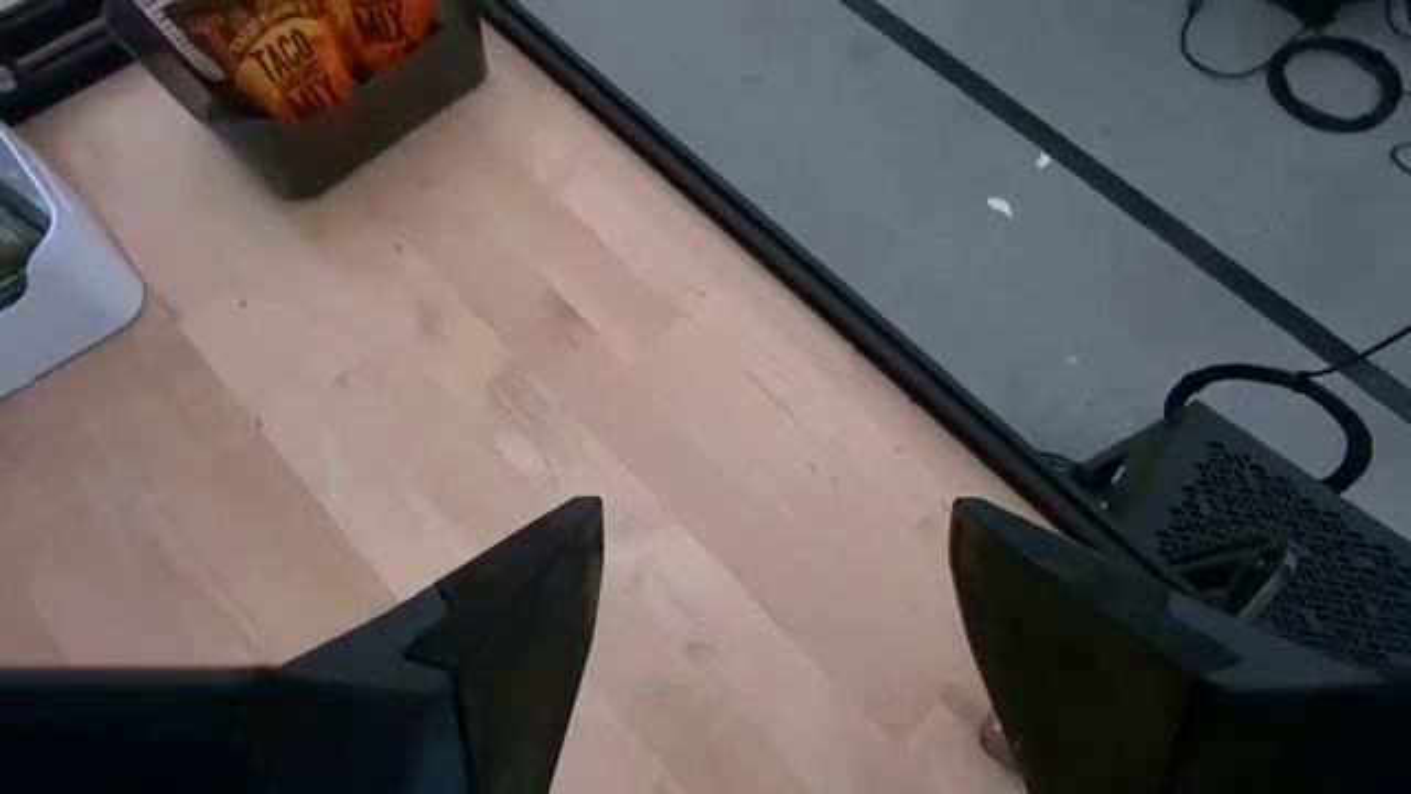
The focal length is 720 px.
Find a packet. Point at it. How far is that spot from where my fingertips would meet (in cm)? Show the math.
Where the fingertips would meet: pixel (777, 524), depth ~ 10.9 cm
Packet: pixel (375, 36), depth ~ 47.3 cm
Forward = object depth - fingertip depth = 47.3 - 10.9 = 36.4 cm
Right of the fingertips ~ -23.2 cm
Down from the fingertips ~ -26.2 cm
Total distance = sqrt(forward**2 + right**2 + down**2) = sqrt(36.4**2 + (-23.2)**2 + (-26.2)**2) = 50.5 cm
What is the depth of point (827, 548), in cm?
41.1
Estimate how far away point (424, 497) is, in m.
0.412
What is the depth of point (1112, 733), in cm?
7.0
